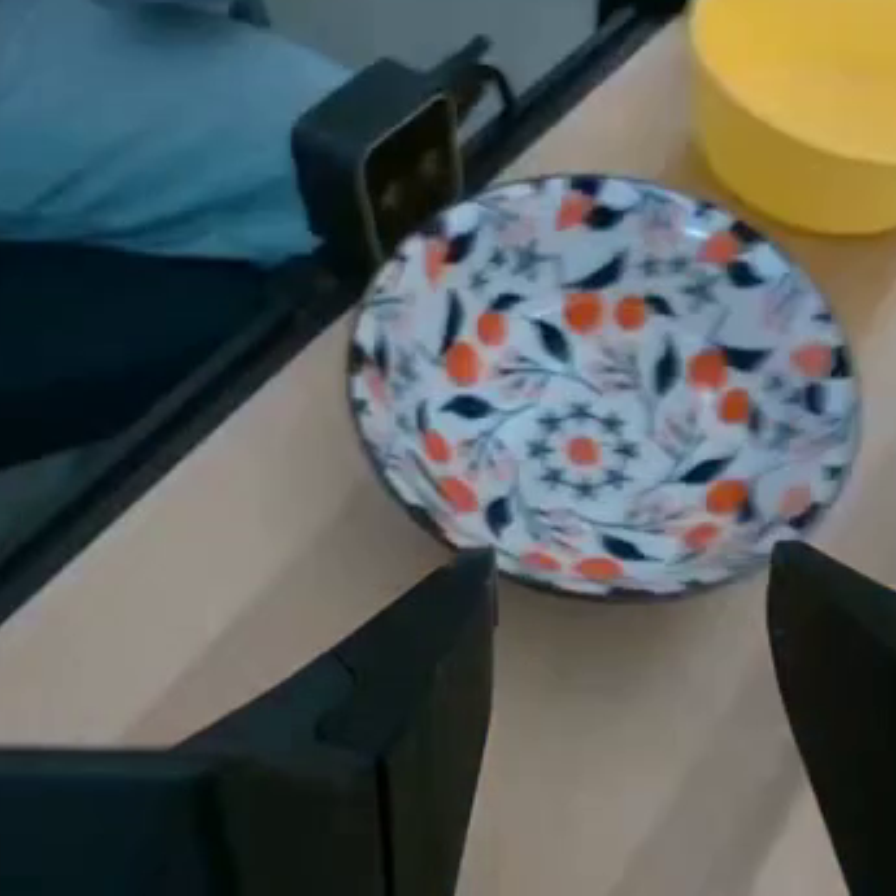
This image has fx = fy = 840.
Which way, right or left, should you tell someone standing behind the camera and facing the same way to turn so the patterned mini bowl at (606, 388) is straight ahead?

Right

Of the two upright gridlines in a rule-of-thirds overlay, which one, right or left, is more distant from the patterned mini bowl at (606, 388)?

Left

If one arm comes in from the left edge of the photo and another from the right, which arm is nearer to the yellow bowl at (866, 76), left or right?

Right

